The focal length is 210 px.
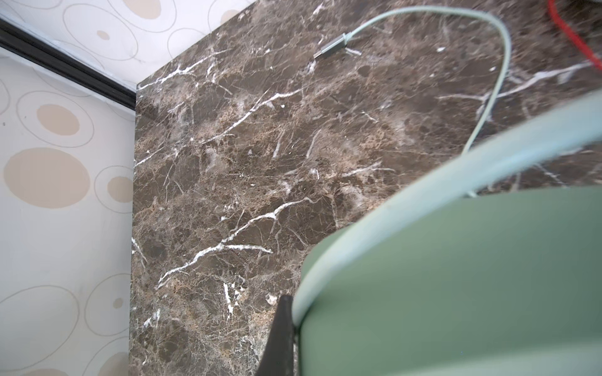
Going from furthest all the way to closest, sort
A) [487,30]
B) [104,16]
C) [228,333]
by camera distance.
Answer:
1. [104,16]
2. [228,333]
3. [487,30]

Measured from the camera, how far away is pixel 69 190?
1.297 feet

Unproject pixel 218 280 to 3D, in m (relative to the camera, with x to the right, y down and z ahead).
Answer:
(-0.119, 0.129, 0.313)

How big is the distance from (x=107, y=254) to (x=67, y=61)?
0.36 metres

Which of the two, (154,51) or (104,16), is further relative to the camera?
(154,51)

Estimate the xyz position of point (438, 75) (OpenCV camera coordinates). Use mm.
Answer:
(161, -121, 242)

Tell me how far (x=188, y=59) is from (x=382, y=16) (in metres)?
0.37

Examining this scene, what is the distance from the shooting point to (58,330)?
0.34 m

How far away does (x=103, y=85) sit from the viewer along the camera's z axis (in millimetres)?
462

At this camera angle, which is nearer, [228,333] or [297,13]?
[228,333]

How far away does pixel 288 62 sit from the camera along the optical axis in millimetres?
330

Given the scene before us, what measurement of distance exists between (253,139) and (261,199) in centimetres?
9.3

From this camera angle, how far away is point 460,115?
22.6cm

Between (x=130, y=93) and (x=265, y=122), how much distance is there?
419 millimetres

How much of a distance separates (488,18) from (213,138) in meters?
0.39

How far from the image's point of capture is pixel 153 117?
0.45 m

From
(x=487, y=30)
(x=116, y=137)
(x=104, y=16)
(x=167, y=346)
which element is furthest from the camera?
(x=116, y=137)

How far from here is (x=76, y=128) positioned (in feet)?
1.41

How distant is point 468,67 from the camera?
0.23 metres

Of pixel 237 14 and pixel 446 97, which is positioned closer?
pixel 446 97

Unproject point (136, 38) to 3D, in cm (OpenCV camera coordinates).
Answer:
(-31.9, -27.6, 41.5)

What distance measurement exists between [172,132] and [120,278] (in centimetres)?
30.1

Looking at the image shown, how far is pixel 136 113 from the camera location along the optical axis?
18.84 inches
